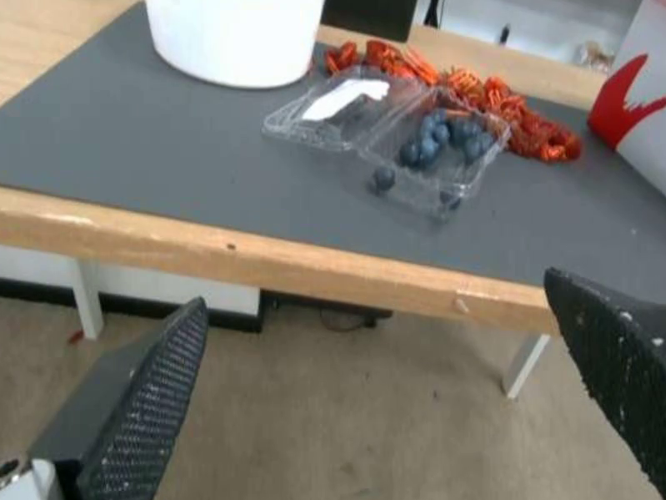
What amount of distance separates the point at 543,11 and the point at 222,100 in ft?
9.771

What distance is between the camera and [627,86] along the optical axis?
535 mm

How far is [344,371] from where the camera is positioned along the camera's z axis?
4.047 feet

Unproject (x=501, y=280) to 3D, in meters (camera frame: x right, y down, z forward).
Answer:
(0.134, 0.018, 0.319)

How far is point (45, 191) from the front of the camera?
281 millimetres

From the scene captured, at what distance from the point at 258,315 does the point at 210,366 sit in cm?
18.0

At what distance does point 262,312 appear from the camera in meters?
1.290

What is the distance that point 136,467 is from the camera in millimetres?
80

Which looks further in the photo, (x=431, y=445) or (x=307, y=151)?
(x=431, y=445)

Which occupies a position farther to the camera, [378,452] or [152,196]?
[378,452]

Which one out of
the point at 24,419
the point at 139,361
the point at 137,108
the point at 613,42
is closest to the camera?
the point at 139,361

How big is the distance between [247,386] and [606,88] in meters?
0.971

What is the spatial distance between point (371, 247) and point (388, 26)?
1.612 ft

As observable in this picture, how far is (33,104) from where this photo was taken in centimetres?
35.1

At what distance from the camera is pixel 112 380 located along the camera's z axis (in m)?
0.083

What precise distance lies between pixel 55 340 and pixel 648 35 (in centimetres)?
139.5

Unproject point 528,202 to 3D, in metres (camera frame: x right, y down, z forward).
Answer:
(0.201, -0.037, 0.411)

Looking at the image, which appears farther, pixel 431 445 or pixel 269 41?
pixel 431 445

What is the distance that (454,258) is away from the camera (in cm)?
32.5

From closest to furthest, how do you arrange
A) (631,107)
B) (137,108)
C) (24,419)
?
1. (137,108)
2. (631,107)
3. (24,419)

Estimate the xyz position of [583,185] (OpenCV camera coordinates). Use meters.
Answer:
(0.294, -0.056, 0.466)

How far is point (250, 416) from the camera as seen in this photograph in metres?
1.089
